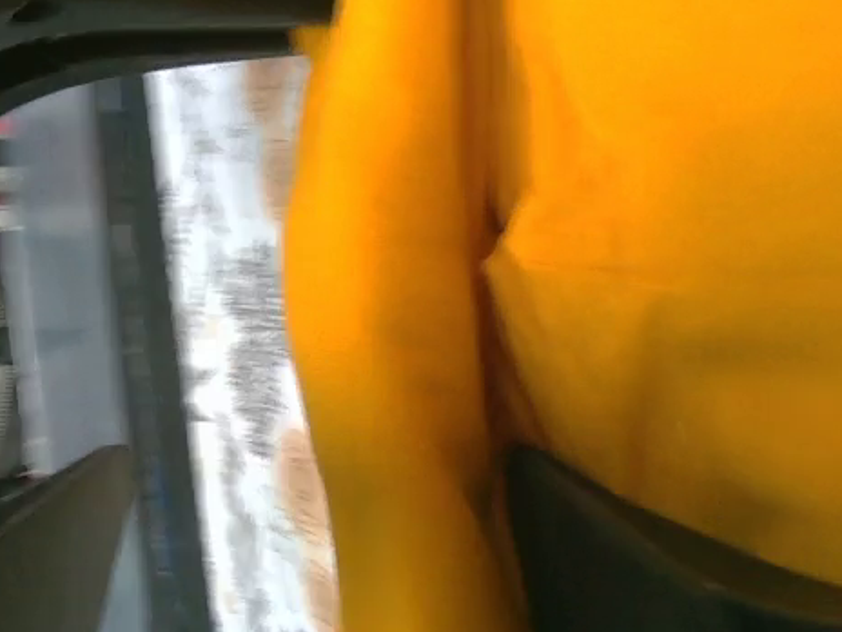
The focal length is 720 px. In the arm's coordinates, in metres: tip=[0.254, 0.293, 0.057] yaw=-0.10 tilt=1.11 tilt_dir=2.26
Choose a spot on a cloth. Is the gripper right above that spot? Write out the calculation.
Cloth: at (605, 240)
Where the gripper would land: (456, 433)
Error right in the image ~ 0.044 m
Error up in the image ~ 0.046 m
Image right, in the arm's axes = (cos(yaw), sin(yaw)) = (cos(-0.10), sin(-0.10)) = (0.995, -0.100)
Image up, in the arm's axes = (-sin(yaw), cos(yaw)) = (0.100, 0.995)
Move = error right * image right + error up * image up = 0.044 * (0.995, -0.100) + 0.046 * (0.100, 0.995) = (0.048, 0.041) m
New position = tip + move = (0.254, 0.293) + (0.048, 0.041) = (0.302, 0.334) m
Length of the move = sqrt(0.048**2 + 0.041**2) = 0.063 m
Lined up (within 0.02 m)? 0.063 >= 0.02, so no
